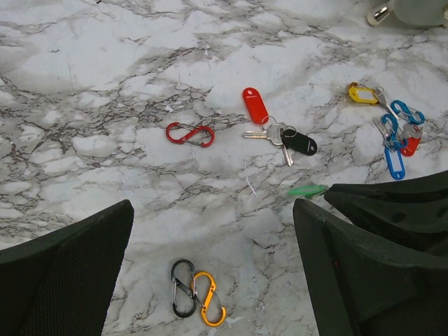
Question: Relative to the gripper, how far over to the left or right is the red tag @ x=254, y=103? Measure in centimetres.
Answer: 4 centimetres to the right or so.

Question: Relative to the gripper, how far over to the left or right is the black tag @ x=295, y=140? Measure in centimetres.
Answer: 9 centimetres to the right or so.

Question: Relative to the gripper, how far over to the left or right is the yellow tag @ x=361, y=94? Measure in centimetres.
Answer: 18 centimetres to the right or so.

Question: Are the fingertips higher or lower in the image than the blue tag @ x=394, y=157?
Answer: In the image, the fingertips appear lower than the blue tag @ x=394, y=157.

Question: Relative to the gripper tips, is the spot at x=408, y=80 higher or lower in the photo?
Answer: In the photo, the spot at x=408, y=80 appears higher than the gripper tips.

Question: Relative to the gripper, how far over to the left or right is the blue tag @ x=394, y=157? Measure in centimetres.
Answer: 23 centimetres to the right or so.

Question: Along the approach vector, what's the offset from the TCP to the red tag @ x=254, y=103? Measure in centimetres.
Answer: Estimated 18 centimetres.

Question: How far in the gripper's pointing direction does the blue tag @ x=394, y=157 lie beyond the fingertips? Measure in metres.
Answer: 0.16 metres.

